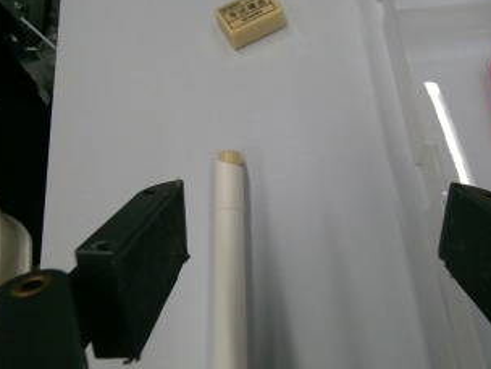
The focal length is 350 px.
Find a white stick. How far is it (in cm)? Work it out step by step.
Location: (230, 250)
Endpoints: (214, 259), (244, 259)
Apparent size = 244 − 214 = 30 px
Physical size ≈ 1.2 cm
Depth = focal length × physical size / apparent size = 350 × 1.2 / 30 = 14.0 cm
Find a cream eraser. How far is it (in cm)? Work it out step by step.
Location: (249, 16)
Endpoints: (223, 30), (278, 4)
Apparent size = √((278 − 223)² + (30 − 4)²) = 61 px
Physical size ≈ 3.3 cm
Depth = focal length × physical size / apparent size = 350 × 3.3 / 61 = 18.9 cm
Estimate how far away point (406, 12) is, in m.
0.20
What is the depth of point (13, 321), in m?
0.05
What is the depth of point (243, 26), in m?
0.18
